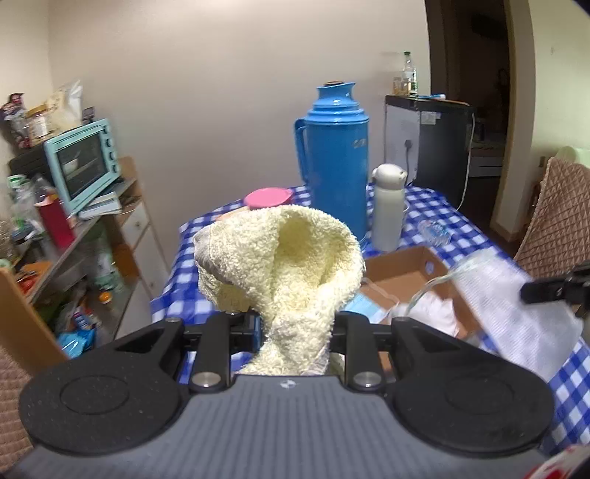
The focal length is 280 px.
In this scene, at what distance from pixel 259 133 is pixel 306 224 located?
1137mm

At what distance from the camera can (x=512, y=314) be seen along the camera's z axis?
0.536 ft

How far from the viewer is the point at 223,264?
0.392ft

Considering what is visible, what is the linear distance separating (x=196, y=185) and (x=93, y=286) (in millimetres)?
672

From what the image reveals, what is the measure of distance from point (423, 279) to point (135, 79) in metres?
1.296

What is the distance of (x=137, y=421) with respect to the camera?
4.1cm

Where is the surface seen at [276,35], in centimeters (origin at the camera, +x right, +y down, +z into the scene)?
(-4.8, -83.5, 94.0)

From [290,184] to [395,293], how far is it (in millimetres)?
920

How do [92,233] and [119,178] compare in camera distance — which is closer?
[92,233]

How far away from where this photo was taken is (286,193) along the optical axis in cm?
56.3

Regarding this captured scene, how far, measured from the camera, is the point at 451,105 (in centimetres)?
86.8

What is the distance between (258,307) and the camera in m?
0.112

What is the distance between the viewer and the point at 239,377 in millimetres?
61

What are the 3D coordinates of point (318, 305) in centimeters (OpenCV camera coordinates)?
(1.2, 2.8, 10.6)

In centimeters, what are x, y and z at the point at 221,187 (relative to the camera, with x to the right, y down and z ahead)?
(-31.4, -21.9, 126.8)

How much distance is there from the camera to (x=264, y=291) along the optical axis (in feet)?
0.373

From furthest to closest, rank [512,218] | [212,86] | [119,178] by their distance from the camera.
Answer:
[512,218]
[119,178]
[212,86]

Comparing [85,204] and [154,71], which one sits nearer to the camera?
[85,204]

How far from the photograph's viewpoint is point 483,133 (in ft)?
9.210

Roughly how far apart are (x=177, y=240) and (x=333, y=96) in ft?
3.833

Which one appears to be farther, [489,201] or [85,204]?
[489,201]

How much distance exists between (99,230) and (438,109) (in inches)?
55.93

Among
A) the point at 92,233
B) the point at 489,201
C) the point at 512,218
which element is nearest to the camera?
the point at 92,233
